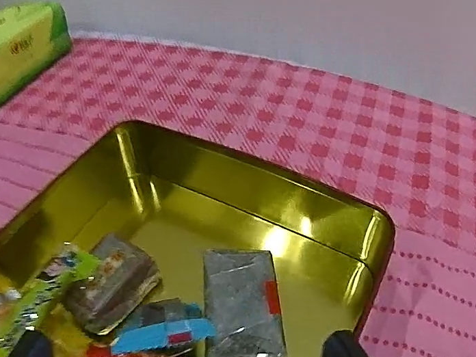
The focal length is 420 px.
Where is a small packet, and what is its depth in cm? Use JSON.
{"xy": [165, 334], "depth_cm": 17.1}
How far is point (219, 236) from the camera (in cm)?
24.7
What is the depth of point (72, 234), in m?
0.25
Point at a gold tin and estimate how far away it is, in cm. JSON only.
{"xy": [256, 183], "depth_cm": 23.0}
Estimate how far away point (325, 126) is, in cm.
30.6
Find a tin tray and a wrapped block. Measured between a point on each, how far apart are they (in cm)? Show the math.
Tin tray: pixel (352, 225), depth ≈ 20.7 cm
Wrapped block: pixel (244, 306), depth ≈ 18.8 cm
Offset across the image ≈ 7.0 cm
Depth offset = 20.7 − 18.8 = 1.9 cm
Distance = √(offset across the image² + depth offset²) = √(7.0² + 1.9²) = 7.3 cm
